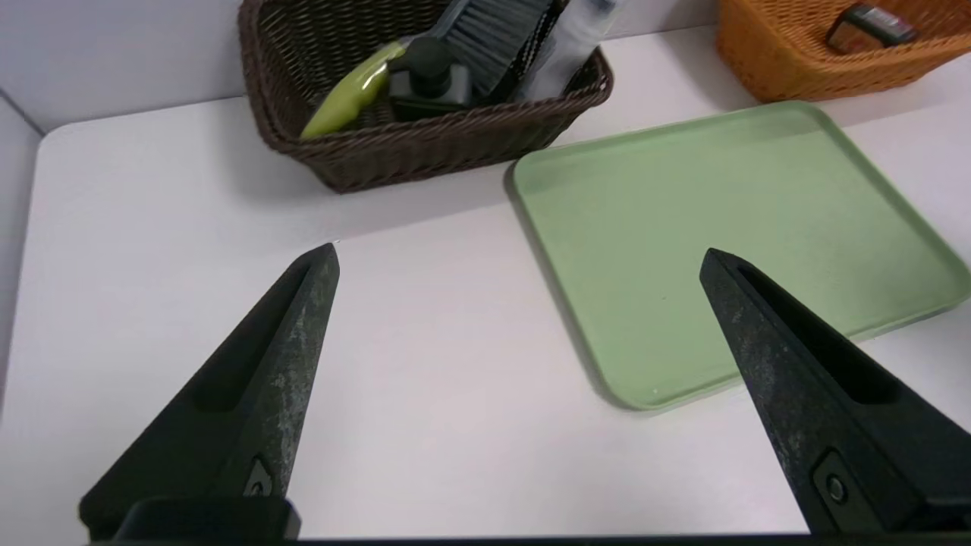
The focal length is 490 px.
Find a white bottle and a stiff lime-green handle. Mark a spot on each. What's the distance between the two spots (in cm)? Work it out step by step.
White bottle: at (581, 39), depth ≈ 39.9 cm
Stiff lime-green handle: at (355, 89), depth ≈ 38.6 cm
Offset across the image ≈ 18.8 cm
Depth offset = 39.9 - 38.6 = 1.3 cm
Distance = √(offset across the image² + depth offset²) = √(18.8² + 1.3²) = 18.8 cm
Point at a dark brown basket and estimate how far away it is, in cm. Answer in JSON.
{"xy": [308, 39], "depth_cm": 47.2}
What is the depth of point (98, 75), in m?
0.457
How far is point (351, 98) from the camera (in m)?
0.385
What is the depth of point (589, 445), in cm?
36.2
